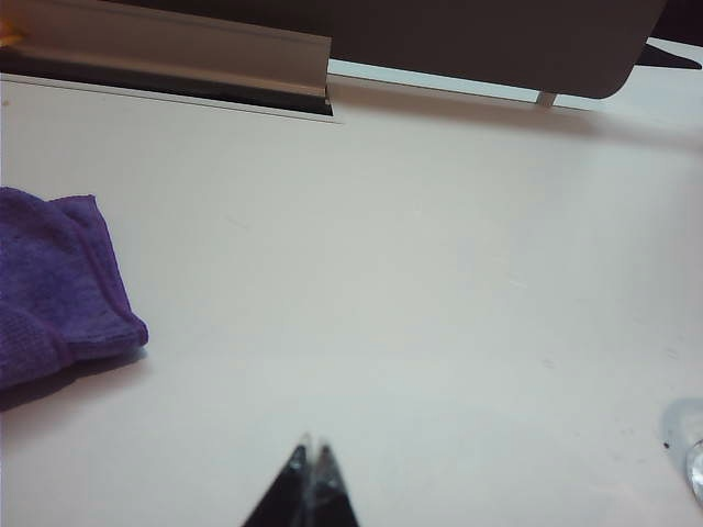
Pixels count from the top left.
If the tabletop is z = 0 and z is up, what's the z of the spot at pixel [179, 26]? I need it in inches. ~1.7 inches.
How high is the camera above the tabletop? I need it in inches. ~8.2 inches.
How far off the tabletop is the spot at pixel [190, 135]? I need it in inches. ~0.0 inches.
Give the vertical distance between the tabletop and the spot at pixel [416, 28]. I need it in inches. ~2.9 inches.
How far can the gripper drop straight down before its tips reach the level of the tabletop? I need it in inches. ~4.7 inches.
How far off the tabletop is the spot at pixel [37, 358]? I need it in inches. ~1.1 inches.
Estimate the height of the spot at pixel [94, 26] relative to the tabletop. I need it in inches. ~1.2 inches.
